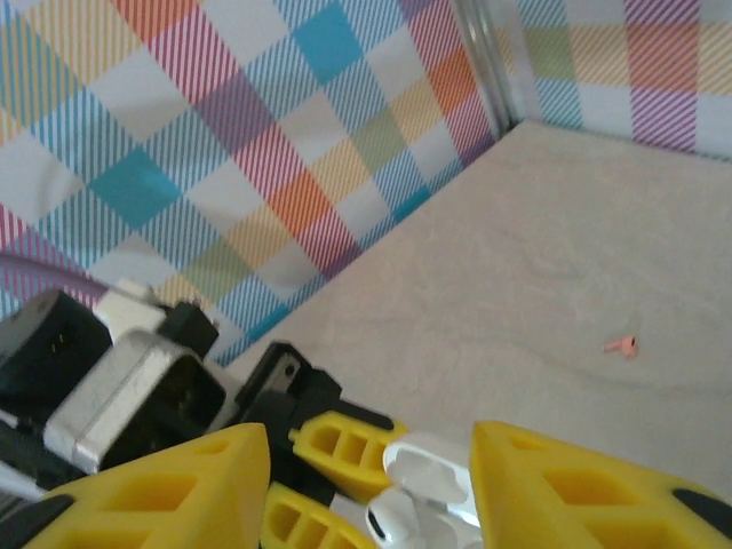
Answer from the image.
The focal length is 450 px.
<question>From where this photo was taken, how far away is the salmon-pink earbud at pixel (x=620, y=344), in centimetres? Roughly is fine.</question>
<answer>~46 centimetres</answer>
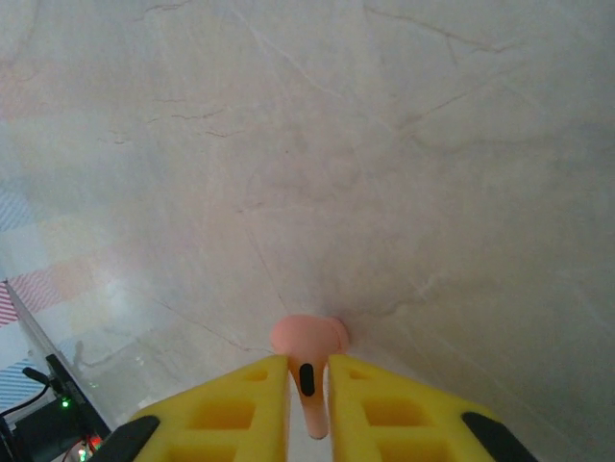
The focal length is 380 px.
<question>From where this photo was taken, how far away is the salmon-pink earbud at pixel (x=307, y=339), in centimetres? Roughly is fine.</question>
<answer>~10 centimetres</answer>
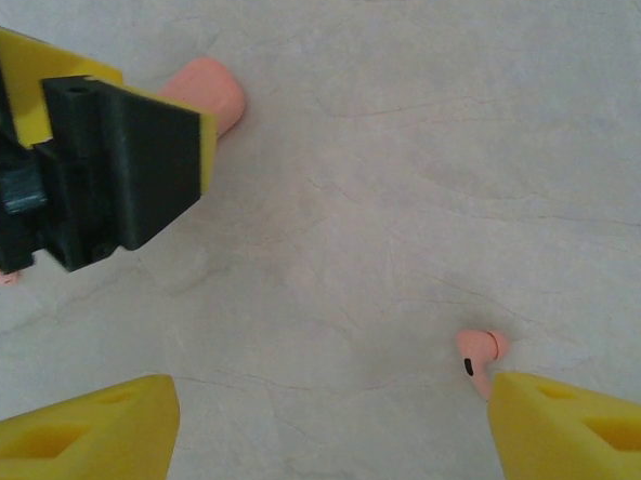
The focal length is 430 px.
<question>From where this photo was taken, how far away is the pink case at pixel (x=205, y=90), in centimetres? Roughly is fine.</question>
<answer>~23 centimetres</answer>
